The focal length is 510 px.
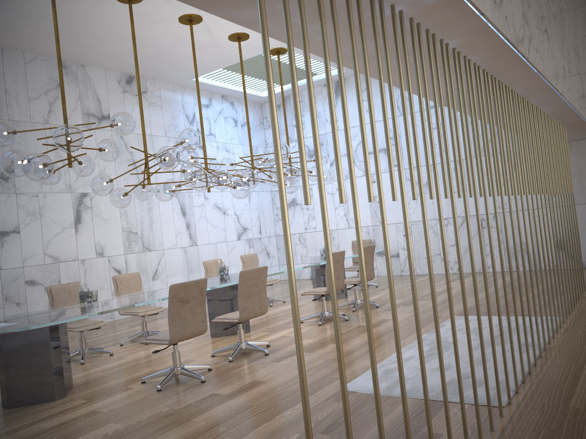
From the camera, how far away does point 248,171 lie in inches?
284

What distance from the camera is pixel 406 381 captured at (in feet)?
13.9

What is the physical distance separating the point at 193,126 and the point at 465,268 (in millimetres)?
7058

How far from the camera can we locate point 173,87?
11.7 meters

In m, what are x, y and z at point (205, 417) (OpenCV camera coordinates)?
(-0.69, 1.55, 3.96)

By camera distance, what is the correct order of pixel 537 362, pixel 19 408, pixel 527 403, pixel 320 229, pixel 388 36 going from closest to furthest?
pixel 388 36 → pixel 527 403 → pixel 537 362 → pixel 19 408 → pixel 320 229

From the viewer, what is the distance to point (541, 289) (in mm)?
8066

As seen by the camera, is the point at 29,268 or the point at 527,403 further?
the point at 29,268

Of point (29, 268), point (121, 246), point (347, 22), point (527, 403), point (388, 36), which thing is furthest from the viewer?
point (121, 246)

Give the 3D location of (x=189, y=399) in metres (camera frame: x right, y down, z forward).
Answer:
(-0.91, 1.58, 4.46)

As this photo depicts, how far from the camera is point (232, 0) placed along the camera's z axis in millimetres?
2404

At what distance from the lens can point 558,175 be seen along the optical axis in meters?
6.42

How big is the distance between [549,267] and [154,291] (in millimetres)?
4401

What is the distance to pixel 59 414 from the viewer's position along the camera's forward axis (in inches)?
175

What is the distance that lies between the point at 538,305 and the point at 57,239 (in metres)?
7.86

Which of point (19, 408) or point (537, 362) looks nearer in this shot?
point (537, 362)

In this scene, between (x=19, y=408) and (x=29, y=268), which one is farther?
(x=29, y=268)

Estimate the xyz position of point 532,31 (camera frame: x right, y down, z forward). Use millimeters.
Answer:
(2000, -1570, 4237)

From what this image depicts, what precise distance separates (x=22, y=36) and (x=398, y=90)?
7.79 metres

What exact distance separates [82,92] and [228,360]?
6.61 m

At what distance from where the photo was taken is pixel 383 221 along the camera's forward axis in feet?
7.22

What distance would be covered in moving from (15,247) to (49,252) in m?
0.59

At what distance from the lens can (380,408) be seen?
199cm
